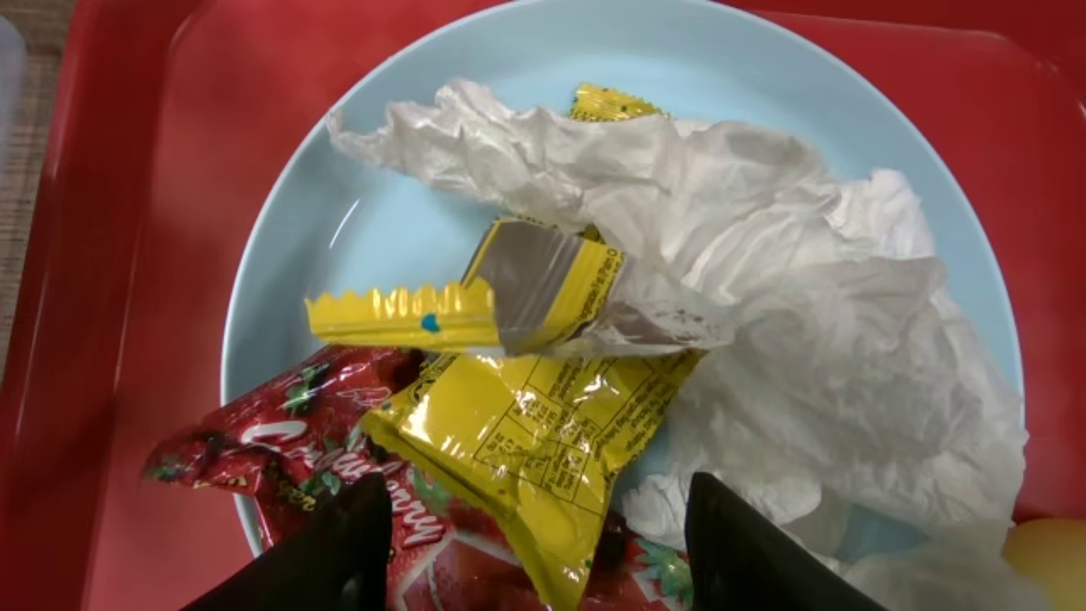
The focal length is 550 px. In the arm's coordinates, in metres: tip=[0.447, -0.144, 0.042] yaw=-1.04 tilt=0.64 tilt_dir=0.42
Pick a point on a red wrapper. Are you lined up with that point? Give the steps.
Red wrapper: at (277, 448)
Spot straight below the gripper: (537, 500)
Offset right in the image ≈ -0.049 m
Offset up in the image ≈ 0.008 m
Image right, in the arm's axes = (cos(yaw), sin(yaw)) = (cos(-1.04), sin(-1.04)) = (0.506, -0.862)
Image up, in the arm's axes = (-sin(yaw), cos(yaw)) = (0.862, 0.506)
Move = offset right × image right + offset up × image up = -0.049 × (0.506, -0.862) + 0.008 × (0.862, 0.506) = (-0.018, 0.046) m
Goal = tip + move = (0.447, -0.144) + (-0.018, 0.046) = (0.429, -0.098) m
Length of the move = √((-0.018)² + 0.046²) = 0.049 m
Lined up (within 0.02 m)? 0.049 ≥ 0.02, so no
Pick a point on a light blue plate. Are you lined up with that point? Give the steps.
Light blue plate: at (357, 229)
Spot straight below the gripper: (537, 500)
Offset right in the image ≈ -0.044 m
Offset up in the image ≈ 0.061 m
Image right, in the arm's axes = (cos(yaw), sin(yaw)) = (cos(-1.04), sin(-1.04)) = (0.506, -0.862)
Image up, in the arm's axes = (-sin(yaw), cos(yaw)) = (0.862, 0.506)
Move = offset right × image right + offset up × image up = -0.044 × (0.506, -0.862) + 0.061 × (0.862, 0.506) = (0.030, 0.069) m
Goal = tip + move = (0.447, -0.144) + (0.030, 0.069) = (0.477, -0.075) m
Length of the move = √(0.030² + 0.069²) = 0.075 m
Lined up (within 0.02 m)? 0.075 ≥ 0.02, so no
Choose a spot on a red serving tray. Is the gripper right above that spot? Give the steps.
Red serving tray: at (201, 82)
Spot straight below the gripper: (537, 500)
Offset right in the image ≈ -0.089 m
Offset up in the image ≈ 0.102 m
Image right, in the arm's axes = (cos(yaw), sin(yaw)) = (cos(-1.04), sin(-1.04)) = (0.506, -0.862)
Image up, in the arm's axes = (-sin(yaw), cos(yaw)) = (0.862, 0.506)
Move = offset right × image right + offset up × image up = -0.089 × (0.506, -0.862) + 0.102 × (0.862, 0.506) = (0.043, 0.128) m
Goal = tip + move = (0.447, -0.144) + (0.043, 0.128) = (0.490, -0.016) m
Length of the move = √(0.043² + 0.128²) = 0.135 m
Lined up (within 0.02 m)? 0.135 ≥ 0.02, so no
